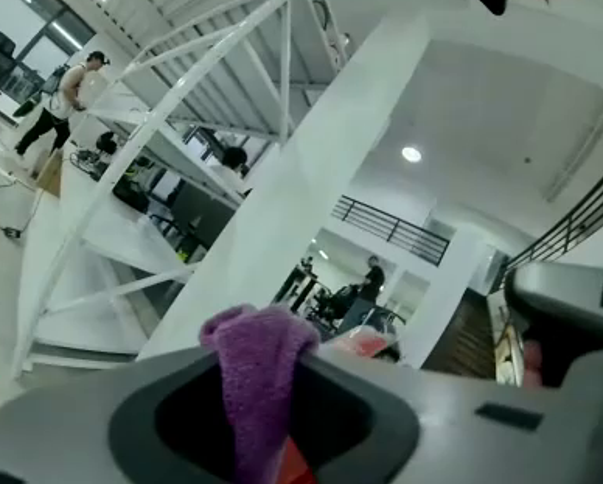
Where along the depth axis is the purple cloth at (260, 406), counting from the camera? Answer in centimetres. Approx. 8.0 centimetres
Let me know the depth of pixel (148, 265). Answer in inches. Approx. 28.0 inches
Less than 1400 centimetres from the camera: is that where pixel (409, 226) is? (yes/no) Yes
